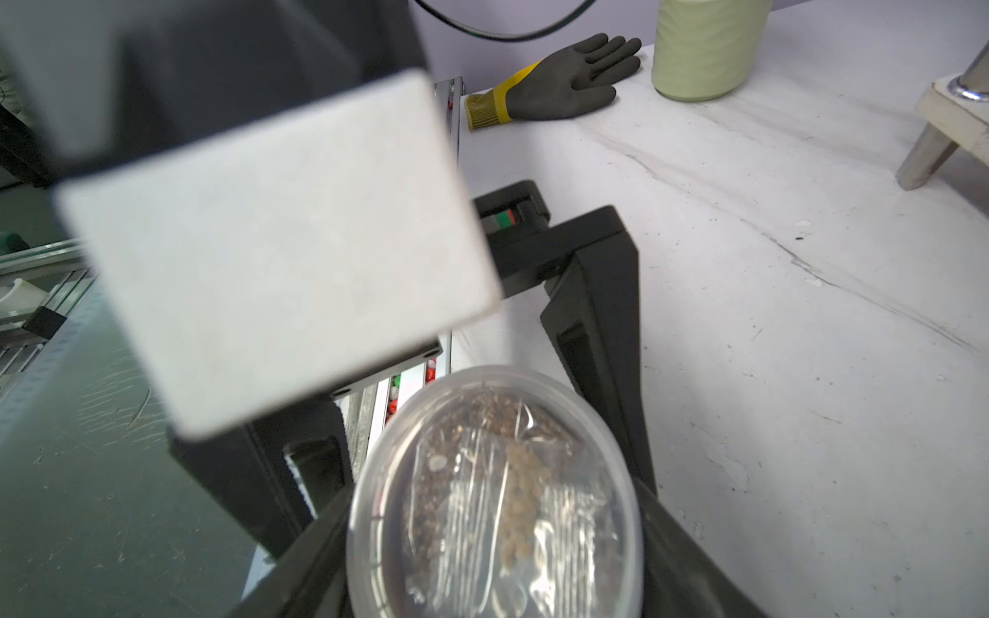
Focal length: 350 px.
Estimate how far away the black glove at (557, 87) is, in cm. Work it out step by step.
Real size ≈ 22.7 cm
Opposite edges: (468, 125), (634, 56)
Size in pixels = √((634 − 468)² + (125 − 56)²) = 180 px
Distance from the camera = focal length × real size / size in pixels = 350 × 22.7 / 180 = 44.1 cm
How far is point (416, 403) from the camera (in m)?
0.094
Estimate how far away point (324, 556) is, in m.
0.066
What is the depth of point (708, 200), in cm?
30.5
